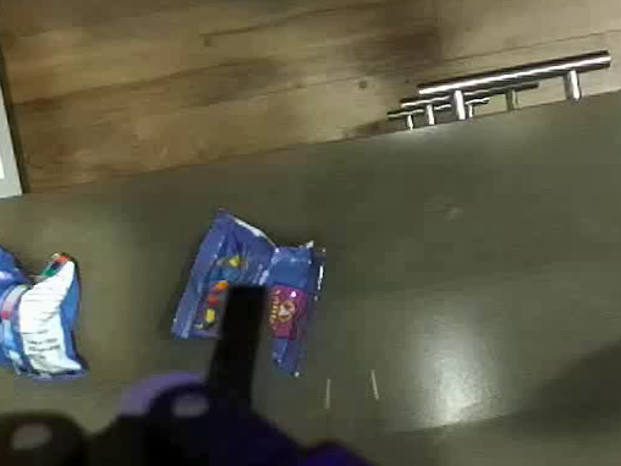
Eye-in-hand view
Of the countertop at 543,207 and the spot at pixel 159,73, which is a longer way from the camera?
the spot at pixel 159,73

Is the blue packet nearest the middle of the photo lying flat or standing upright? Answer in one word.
flat

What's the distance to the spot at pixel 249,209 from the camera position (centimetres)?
about 47 cm

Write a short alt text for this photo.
Blue snack packets on a grey countertop

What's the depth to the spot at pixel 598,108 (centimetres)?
about 46 cm

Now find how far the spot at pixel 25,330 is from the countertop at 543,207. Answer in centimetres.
about 27 cm

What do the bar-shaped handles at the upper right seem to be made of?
shiny metal

